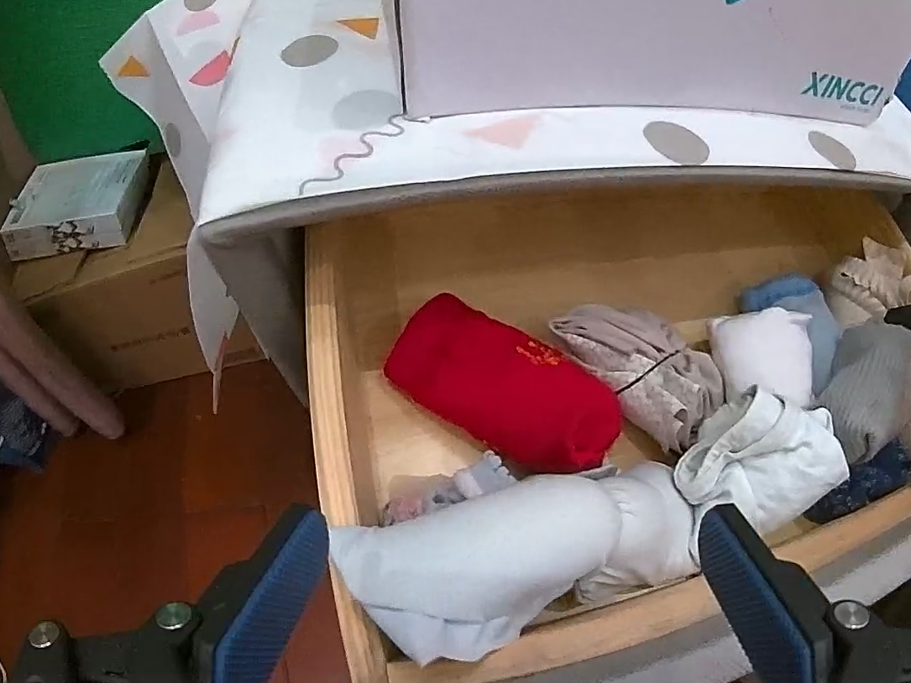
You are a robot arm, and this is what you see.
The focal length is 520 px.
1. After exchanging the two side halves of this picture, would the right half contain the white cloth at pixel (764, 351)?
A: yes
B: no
B
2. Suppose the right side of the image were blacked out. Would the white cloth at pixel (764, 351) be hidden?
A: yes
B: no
A
